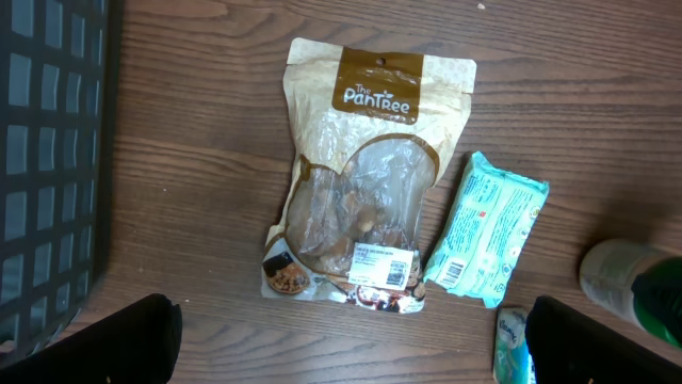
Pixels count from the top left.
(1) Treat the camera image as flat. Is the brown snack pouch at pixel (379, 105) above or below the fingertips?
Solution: Above.
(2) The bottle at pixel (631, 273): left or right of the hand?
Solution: Right.
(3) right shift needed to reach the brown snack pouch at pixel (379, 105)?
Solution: Yes.
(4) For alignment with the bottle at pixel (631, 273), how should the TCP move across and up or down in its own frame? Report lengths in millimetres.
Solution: 229 millimetres right, then 104 millimetres down.
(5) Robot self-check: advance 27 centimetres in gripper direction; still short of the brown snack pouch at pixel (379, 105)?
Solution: No.
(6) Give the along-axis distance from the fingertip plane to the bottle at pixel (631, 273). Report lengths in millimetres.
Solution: 145 millimetres.
